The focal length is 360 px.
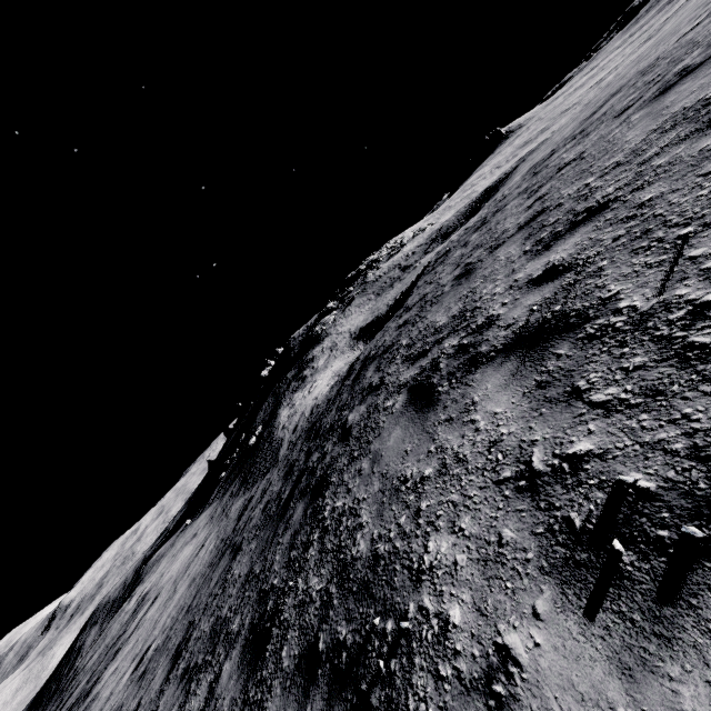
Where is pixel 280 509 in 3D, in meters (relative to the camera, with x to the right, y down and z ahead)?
(-1.51, 3.10, 7.16)

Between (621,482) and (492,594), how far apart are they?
769 millimetres

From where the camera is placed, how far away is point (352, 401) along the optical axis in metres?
8.04

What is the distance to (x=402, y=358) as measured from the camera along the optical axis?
6.73 metres

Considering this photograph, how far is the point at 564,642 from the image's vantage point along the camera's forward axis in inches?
50.8

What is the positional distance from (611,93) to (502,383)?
12.1 meters

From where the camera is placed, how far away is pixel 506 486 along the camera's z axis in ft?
6.84

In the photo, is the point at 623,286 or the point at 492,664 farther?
the point at 623,286

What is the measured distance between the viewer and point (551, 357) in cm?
267

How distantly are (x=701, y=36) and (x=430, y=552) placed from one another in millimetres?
9217

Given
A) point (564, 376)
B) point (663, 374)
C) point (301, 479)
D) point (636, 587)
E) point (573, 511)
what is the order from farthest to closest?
point (301, 479), point (564, 376), point (663, 374), point (573, 511), point (636, 587)

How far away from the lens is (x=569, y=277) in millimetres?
3402

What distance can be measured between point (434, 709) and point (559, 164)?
9.43 meters

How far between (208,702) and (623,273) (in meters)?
5.69

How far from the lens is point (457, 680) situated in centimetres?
151

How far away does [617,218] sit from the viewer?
11.4 ft

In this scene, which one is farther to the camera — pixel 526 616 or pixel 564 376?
pixel 564 376

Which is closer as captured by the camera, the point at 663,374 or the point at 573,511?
the point at 573,511

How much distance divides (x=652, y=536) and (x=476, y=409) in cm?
173

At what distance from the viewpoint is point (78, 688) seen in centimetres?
1308

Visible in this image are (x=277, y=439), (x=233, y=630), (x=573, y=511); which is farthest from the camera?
(x=277, y=439)

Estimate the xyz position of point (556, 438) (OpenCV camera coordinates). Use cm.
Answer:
(115, 47, 204)

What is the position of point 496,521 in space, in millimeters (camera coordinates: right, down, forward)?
(772, 912, 1953)
